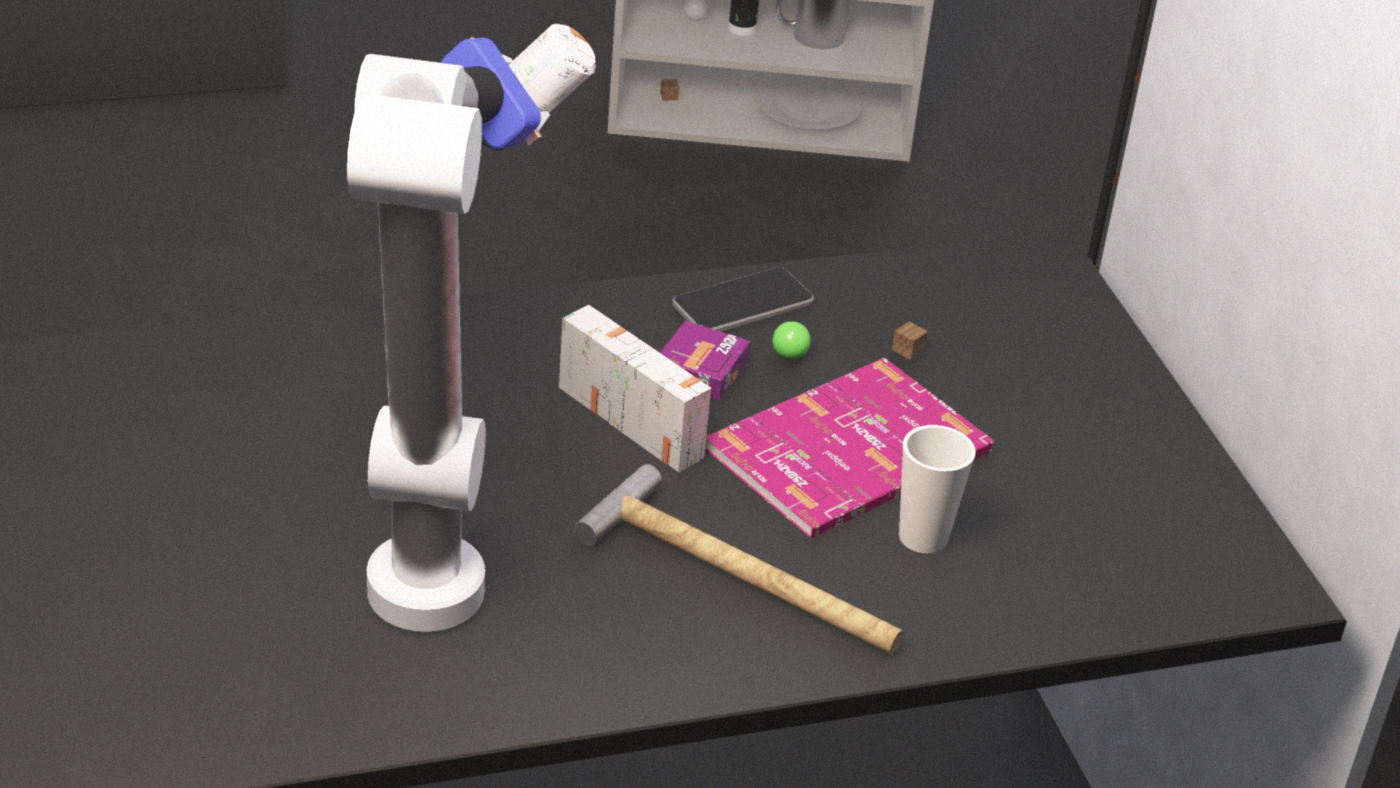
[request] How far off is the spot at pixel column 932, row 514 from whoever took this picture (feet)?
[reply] I'd estimate 7.6 feet.
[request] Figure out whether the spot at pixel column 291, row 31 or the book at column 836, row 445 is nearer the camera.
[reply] It looks like the book at column 836, row 445 is nearer.
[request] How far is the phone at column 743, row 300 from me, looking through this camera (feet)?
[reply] The camera is 8.7 feet from the phone at column 743, row 300.
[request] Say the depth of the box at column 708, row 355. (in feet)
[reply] 8.3 feet.
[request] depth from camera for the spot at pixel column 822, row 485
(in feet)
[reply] I'd estimate 7.9 feet.
